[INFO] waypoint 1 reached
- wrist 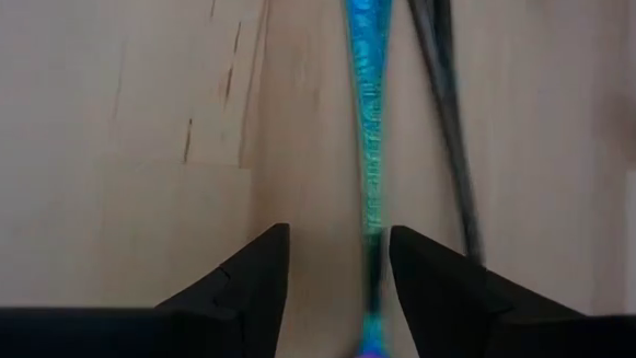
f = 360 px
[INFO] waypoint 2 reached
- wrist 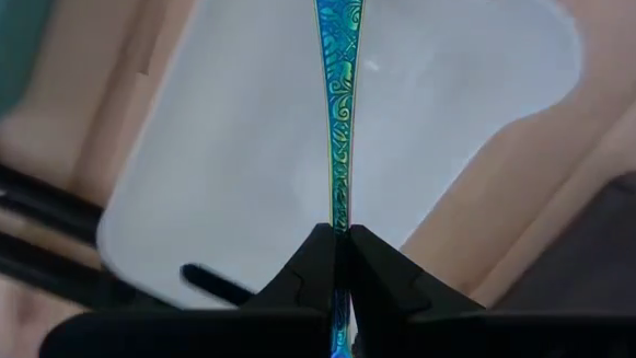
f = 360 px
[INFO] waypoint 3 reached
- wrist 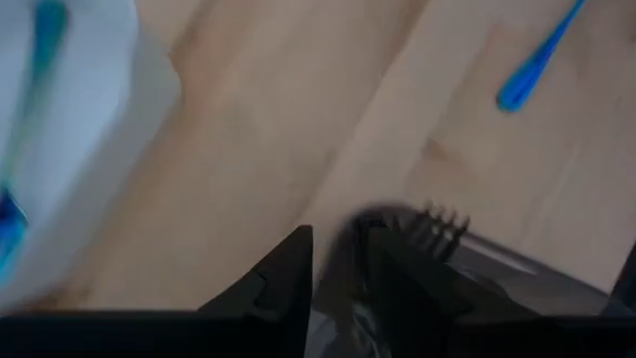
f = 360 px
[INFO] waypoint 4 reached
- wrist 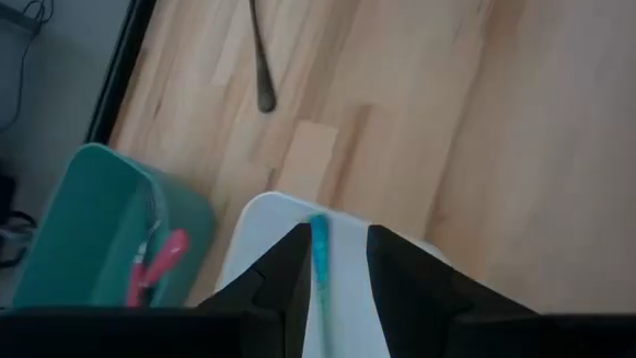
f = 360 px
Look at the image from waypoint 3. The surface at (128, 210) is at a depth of 23.6 cm.
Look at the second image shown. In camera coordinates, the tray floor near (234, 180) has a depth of 23.3 cm.
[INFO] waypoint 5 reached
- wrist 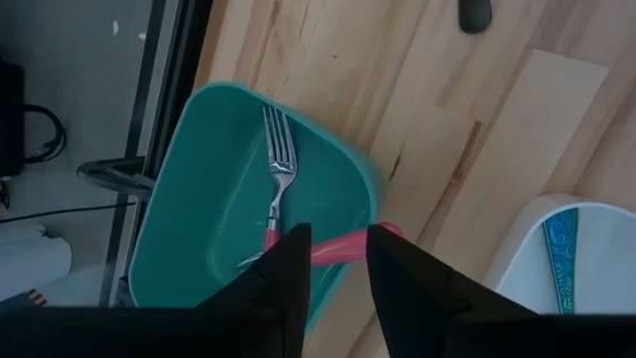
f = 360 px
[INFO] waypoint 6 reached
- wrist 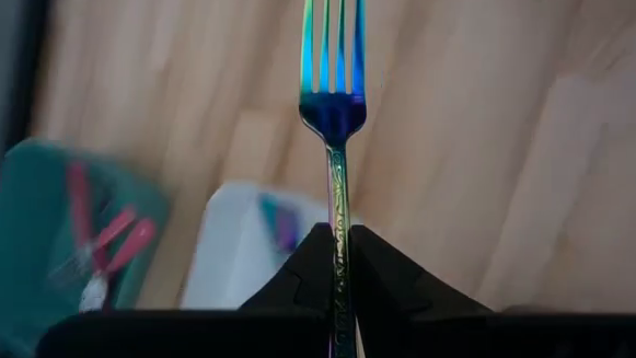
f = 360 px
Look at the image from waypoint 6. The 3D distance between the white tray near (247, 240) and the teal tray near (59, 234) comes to 23.6 cm.
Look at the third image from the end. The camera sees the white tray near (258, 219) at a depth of 24.6 cm.
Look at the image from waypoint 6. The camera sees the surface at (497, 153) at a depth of 32.2 cm.
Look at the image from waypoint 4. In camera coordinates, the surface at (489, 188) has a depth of 25.7 cm.
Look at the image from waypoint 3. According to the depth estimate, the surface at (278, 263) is 7.7 cm from the camera.
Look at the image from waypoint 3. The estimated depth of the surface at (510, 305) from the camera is 6.2 cm.
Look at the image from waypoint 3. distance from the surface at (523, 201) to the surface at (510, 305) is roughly 21.2 cm
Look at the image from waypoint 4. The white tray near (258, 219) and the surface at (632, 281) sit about 23.8 cm from each other.
